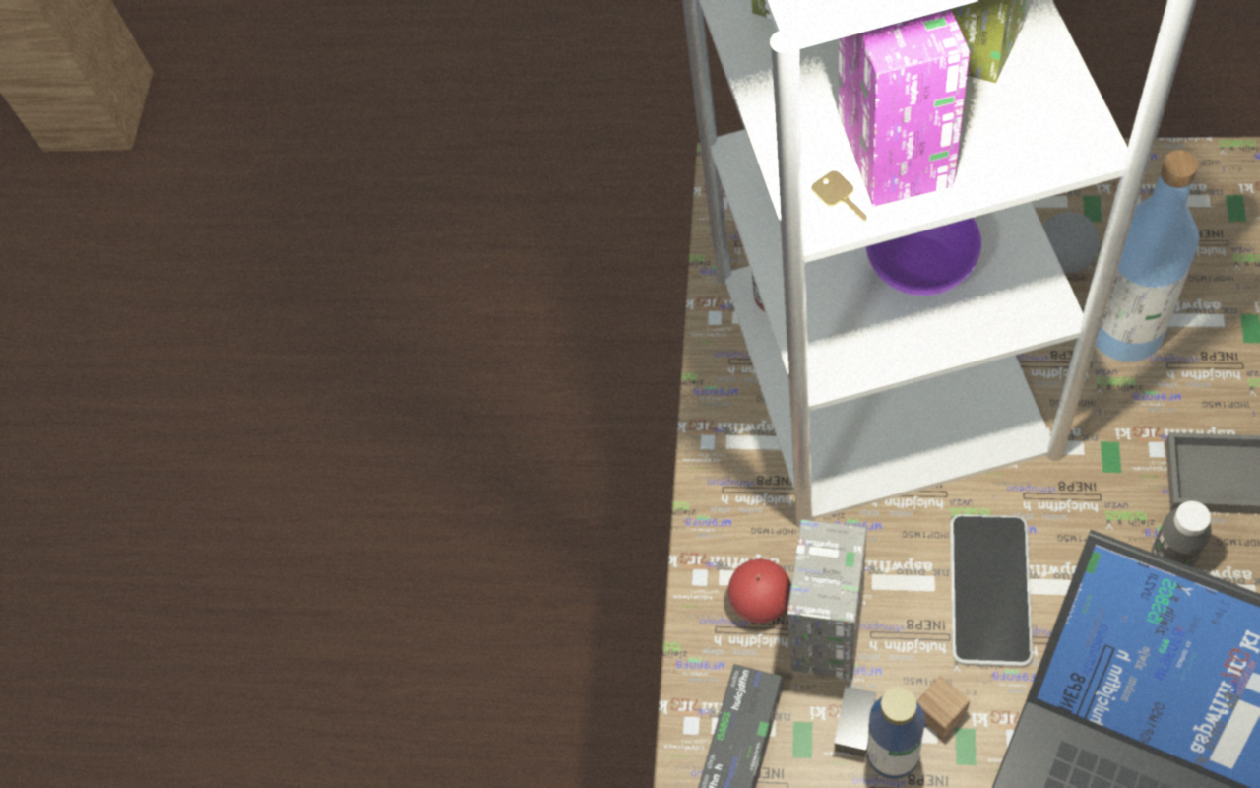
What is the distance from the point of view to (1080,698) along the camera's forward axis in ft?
4.81

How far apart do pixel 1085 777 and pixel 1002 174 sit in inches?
23.63

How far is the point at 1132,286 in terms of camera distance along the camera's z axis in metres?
1.55

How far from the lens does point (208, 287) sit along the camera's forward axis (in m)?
2.90

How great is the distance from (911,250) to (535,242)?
1.48 meters

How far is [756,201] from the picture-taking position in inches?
59.45

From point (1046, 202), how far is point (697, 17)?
0.58m

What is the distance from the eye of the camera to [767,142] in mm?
1238

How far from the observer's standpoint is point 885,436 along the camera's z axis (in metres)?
1.65

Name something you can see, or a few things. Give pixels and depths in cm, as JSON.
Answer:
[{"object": "box", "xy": [904, 104], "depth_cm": 109.5}, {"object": "block", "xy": [943, 706], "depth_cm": 148.0}]

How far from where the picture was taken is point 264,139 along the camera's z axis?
10.017 ft

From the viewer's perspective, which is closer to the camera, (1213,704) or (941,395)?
(1213,704)

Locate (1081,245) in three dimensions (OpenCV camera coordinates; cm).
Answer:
(48.2, -15.8, 167.4)

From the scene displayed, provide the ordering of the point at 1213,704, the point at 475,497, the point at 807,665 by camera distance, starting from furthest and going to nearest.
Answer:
the point at 475,497, the point at 807,665, the point at 1213,704

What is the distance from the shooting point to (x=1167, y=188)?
1.44 m

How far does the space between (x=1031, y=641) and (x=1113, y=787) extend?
15.6cm

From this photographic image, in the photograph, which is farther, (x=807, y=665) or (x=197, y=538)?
(x=197, y=538)

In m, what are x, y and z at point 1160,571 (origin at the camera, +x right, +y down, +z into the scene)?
(0.459, 0.154, 1.357)
